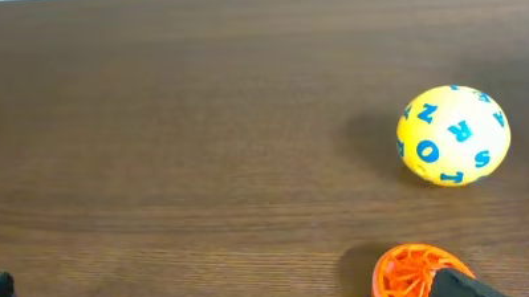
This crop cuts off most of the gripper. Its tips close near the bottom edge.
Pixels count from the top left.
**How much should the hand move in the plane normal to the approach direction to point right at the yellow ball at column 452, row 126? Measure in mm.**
right: 133; down: 31

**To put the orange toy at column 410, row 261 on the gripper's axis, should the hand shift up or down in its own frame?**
down

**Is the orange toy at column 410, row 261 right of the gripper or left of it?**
right

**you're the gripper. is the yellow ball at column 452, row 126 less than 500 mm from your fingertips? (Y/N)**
Y

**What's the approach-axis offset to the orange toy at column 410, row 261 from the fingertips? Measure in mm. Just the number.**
105

